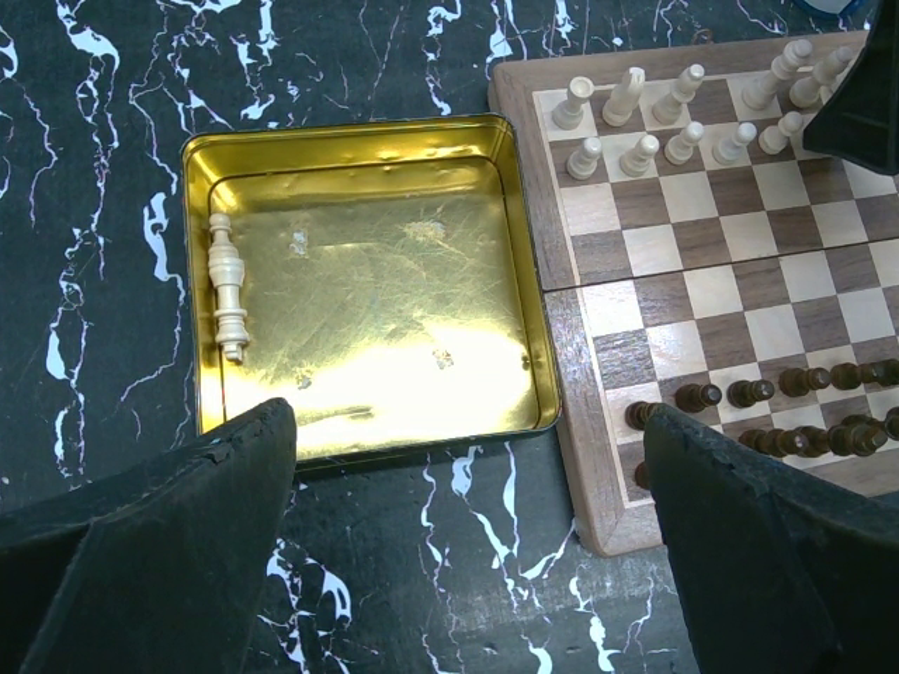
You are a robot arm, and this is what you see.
Query: distance camera the gold tray at pixel column 395, row 323
A rough figure will do. Reply in plain English.
Result: The distance between the camera and the gold tray at pixel column 395, row 323 comes out to 34 cm.
Query: Looking at this photo, what's the depth of the board at pixel column 776, row 263? A rough figure will do. Reply in plain English.
Result: The board at pixel column 776, row 263 has a depth from the camera of 35 cm.
Query: Give me the width of the gold tray at pixel column 395, row 323, please. A rough figure will do. Reply in plain English.
Result: The real width of the gold tray at pixel column 395, row 323 is roughly 18 cm.
